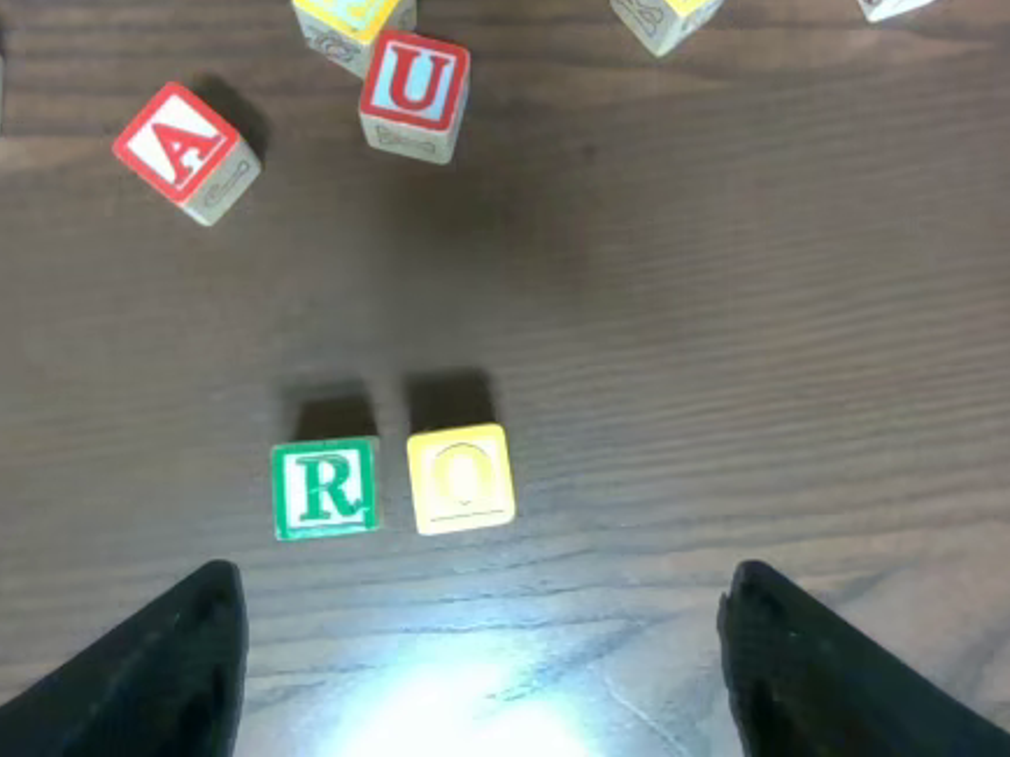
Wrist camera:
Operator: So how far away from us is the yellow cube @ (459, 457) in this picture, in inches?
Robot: 9.0 in
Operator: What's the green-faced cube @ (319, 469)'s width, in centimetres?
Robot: 2.9 cm
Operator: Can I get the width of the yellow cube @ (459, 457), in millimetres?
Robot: 29 mm
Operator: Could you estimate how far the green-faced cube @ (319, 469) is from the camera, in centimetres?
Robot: 22.6 cm
